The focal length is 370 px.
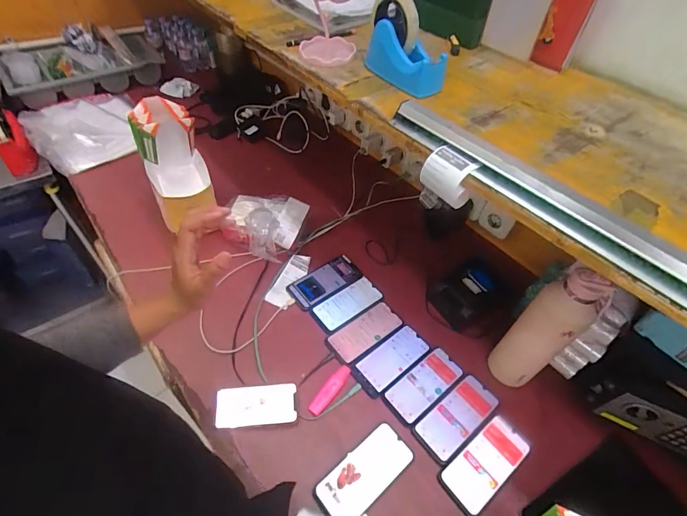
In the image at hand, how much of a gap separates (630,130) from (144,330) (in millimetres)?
733

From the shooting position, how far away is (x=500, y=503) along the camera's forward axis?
584 millimetres

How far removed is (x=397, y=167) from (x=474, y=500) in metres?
0.788

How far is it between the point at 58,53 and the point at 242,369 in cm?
126.5

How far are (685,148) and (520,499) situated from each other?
58.4 centimetres

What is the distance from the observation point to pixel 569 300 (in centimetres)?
54.6

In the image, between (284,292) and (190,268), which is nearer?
(190,268)

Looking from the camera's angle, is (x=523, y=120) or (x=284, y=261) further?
(x=284, y=261)

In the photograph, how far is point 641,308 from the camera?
24.87 inches

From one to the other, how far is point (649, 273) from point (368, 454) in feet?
1.584

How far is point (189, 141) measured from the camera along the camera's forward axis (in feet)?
2.514

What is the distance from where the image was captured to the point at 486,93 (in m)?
0.577

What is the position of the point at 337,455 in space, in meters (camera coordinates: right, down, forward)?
(-0.010, 0.331, 0.614)

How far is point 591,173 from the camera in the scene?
46.4cm

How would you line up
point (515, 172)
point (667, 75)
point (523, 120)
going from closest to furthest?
1. point (515, 172)
2. point (523, 120)
3. point (667, 75)

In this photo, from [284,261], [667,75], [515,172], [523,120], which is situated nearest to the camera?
[515,172]

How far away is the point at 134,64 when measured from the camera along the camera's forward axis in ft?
4.221

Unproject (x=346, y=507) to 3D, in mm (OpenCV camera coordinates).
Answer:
(5, 389, 570)

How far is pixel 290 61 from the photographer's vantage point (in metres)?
0.623

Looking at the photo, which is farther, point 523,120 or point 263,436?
point 263,436

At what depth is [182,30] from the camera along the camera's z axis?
134.5 cm

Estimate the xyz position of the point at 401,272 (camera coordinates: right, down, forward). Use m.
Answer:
(0.147, 0.038, 0.924)

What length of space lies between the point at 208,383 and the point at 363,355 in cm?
29.8
